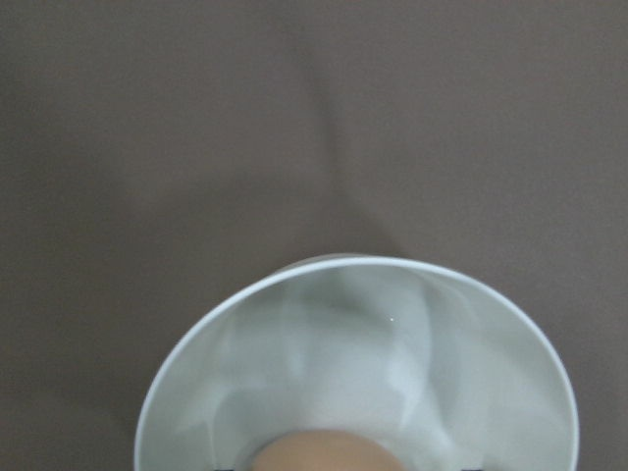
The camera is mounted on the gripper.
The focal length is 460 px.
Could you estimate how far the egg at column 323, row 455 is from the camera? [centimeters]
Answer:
Approximately 14.6 cm.
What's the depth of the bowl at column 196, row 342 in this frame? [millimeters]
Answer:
Approximately 145 mm.
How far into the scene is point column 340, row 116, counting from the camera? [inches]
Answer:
Approximately 5.7 in.
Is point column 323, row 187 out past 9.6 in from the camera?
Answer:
No.
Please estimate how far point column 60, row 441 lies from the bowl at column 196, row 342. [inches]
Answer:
Approximately 2.8 in.
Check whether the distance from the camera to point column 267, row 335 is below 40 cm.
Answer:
Yes.
